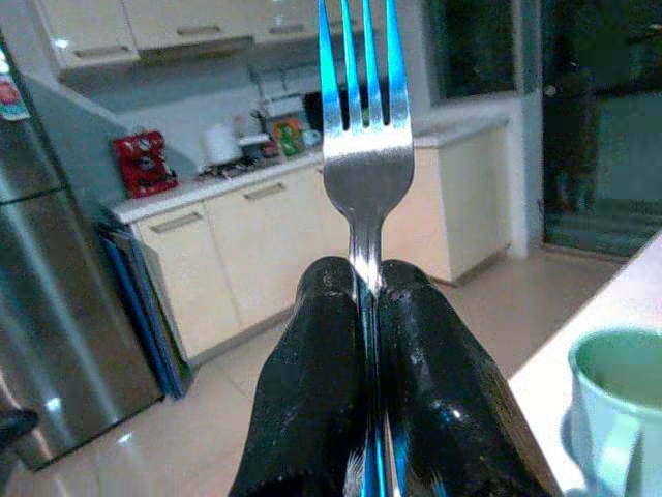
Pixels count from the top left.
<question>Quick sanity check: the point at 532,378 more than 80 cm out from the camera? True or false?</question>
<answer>False.</answer>
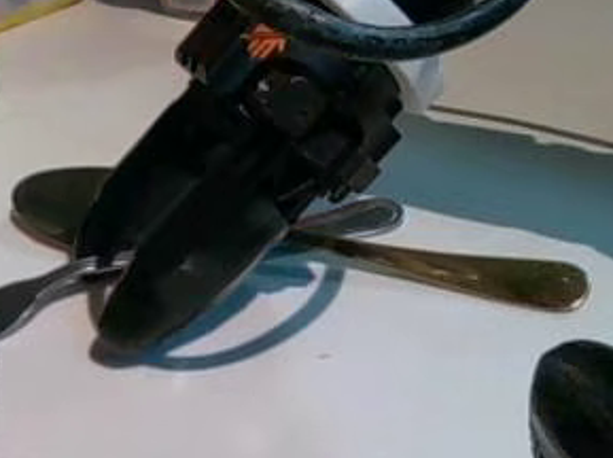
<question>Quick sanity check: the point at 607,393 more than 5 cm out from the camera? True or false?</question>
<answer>True.</answer>
